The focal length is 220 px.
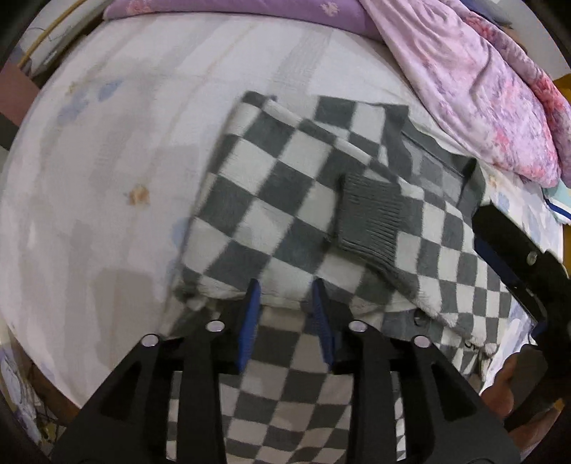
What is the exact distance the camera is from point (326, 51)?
0.924ft

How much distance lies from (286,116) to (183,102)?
0.149 metres

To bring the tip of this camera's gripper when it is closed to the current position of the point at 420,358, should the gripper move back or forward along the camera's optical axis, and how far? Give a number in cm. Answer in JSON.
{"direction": "back", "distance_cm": 7.8}

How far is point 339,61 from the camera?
0.919 ft

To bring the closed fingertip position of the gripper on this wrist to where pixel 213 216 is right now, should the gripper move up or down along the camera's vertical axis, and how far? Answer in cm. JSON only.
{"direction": "up", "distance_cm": 5.2}

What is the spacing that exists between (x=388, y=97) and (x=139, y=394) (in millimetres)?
419

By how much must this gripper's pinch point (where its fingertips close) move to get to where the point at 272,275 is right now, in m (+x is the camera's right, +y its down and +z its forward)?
(-0.011, 0.009, 0.090)

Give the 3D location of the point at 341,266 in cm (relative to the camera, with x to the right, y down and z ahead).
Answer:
(6.3, 3.6, 22.9)

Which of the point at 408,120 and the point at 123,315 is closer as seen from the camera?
the point at 123,315

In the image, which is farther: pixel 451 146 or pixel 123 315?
pixel 451 146

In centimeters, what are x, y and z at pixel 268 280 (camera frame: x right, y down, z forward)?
(-1.6, 4.8, 22.0)

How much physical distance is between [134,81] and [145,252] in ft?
0.994

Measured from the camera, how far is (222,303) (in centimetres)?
21.5

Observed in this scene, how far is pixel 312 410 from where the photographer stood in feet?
0.677

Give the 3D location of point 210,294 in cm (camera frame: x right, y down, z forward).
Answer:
(-7.5, 6.4, 21.1)

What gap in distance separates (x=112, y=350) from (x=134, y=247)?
0.153m

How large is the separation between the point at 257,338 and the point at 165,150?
9.73 inches

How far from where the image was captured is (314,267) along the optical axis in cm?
22.6

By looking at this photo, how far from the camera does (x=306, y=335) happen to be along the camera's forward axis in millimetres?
218

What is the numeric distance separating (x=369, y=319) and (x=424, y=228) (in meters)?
0.140

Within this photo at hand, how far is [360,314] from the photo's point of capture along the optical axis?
225 millimetres

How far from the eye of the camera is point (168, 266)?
217mm

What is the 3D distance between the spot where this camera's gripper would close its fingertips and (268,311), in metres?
0.102

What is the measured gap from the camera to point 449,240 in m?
0.253
